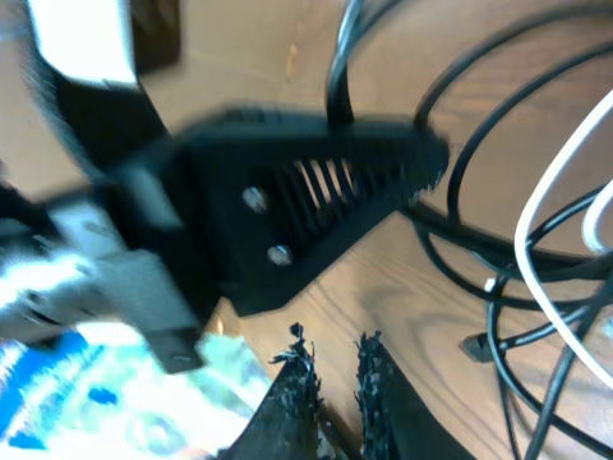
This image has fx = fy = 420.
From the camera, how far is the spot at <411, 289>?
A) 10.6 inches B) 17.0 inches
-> B)
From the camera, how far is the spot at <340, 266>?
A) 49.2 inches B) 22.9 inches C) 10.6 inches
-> B)
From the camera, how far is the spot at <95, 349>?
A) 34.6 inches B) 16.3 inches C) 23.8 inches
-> A)
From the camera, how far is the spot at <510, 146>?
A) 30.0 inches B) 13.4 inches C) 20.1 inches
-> B)
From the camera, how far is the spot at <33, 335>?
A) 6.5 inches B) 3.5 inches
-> A)
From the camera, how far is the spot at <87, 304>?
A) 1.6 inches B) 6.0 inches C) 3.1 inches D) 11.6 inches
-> B)
